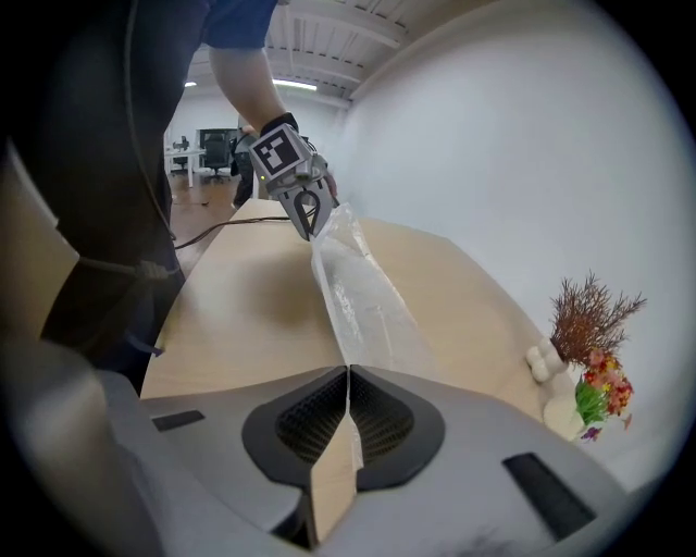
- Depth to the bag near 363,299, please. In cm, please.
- 28.0 cm
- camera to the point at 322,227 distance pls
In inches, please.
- 11.8 in
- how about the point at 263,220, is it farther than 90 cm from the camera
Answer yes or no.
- No
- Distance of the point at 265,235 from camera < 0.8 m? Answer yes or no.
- Yes
